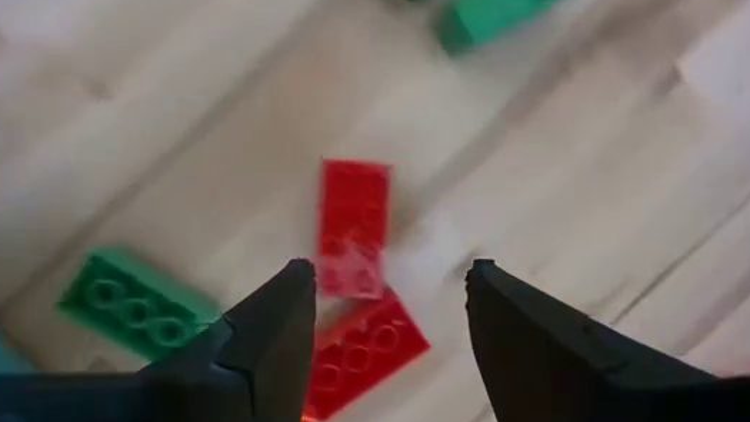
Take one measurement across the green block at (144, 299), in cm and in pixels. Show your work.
Actual size ≈ 3.5 cm
Edges: (120, 344), (160, 272)
Apparent size = √((160 − 120)² + (344 − 272)²) = 82 px
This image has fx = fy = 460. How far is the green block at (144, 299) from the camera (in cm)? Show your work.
Depth = focal length × actual size / apparent size = 460 × 3.5 / 82 = 19.6 cm
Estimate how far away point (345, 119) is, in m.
0.228
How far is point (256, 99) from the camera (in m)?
0.222
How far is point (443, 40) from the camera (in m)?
0.227
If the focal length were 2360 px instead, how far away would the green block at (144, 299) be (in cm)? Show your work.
Depth = focal length × actual size / apparent size = 2360 × 3.5 / 82 = 100.7 cm
